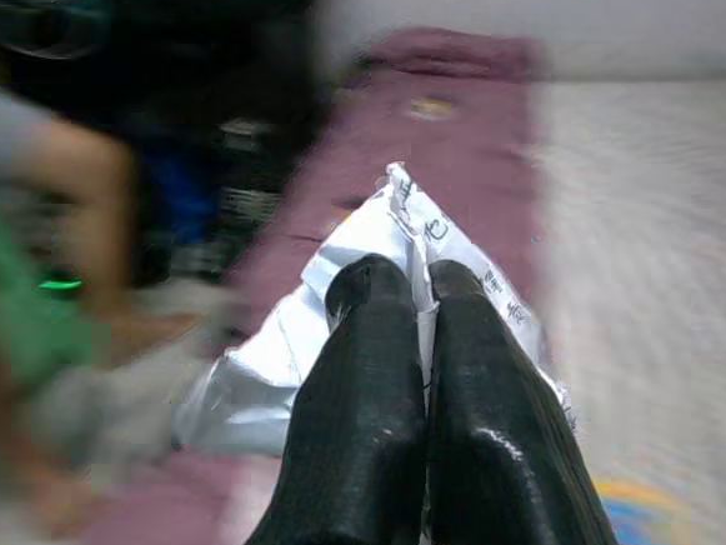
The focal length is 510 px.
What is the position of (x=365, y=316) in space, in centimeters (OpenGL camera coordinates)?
(0.0, -0.6, -7.4)

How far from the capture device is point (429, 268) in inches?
3.87

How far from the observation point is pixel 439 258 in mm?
107

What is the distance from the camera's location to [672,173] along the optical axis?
2.719 feet

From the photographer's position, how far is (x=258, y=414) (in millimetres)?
102

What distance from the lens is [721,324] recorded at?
0.55m

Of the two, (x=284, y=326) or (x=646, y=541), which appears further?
(x=646, y=541)

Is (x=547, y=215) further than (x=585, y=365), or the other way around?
(x=547, y=215)

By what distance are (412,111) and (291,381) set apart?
3.292 ft

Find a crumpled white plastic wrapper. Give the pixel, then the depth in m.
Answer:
[315,299], 0.112 m

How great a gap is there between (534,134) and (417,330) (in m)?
0.96

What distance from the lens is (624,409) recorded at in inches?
18.85

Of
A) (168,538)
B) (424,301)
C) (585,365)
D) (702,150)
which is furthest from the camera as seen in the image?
(702,150)

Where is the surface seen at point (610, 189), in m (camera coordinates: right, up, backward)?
(0.395, 0.133, -0.803)

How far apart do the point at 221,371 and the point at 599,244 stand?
2.241 ft

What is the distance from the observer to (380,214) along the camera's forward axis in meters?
0.11

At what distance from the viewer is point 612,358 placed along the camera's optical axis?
1.737 feet

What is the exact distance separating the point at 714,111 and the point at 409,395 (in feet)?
3.94
